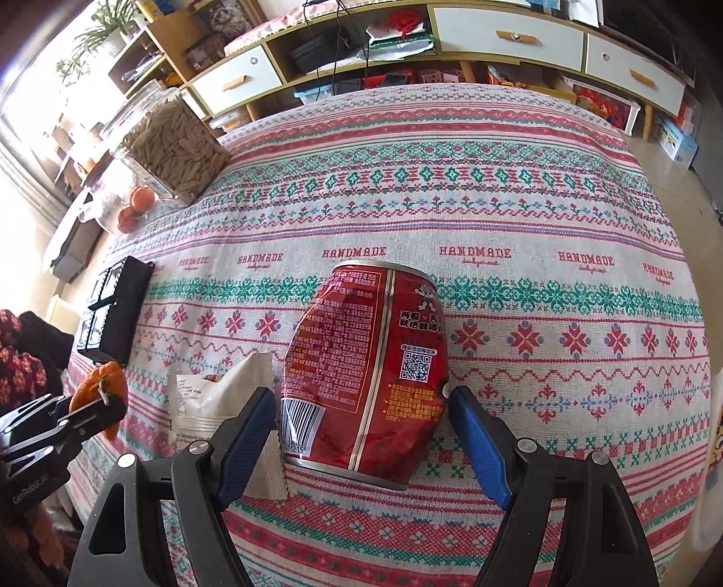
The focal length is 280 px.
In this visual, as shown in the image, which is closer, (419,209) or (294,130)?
(419,209)

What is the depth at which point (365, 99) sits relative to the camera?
0.24 meters

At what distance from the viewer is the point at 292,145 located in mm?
230

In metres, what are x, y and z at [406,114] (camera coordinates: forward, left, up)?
(0.208, -0.040, 0.191)

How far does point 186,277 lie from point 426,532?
0.776 ft

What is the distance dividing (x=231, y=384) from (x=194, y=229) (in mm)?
173

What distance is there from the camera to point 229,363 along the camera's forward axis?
15.8 cm

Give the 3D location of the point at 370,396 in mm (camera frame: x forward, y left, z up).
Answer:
(97, -2, -28)

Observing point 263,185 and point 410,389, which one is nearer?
point 410,389

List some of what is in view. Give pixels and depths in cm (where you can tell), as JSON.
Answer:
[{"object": "table", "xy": [519, 190], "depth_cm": 14.7}, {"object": "counter", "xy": [542, 203], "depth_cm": 13.9}, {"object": "long low cabinet", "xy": [510, 40]}, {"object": "red can", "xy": [366, 375], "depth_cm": 10.0}]

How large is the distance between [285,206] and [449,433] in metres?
0.19

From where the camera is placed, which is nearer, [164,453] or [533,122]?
[164,453]

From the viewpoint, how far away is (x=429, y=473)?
10.7cm

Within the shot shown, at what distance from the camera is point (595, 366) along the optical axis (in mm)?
100

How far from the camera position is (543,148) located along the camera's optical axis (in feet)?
0.51

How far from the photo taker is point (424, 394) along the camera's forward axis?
0.10 meters

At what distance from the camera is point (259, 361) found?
0.445ft

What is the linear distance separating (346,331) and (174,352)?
0.488ft
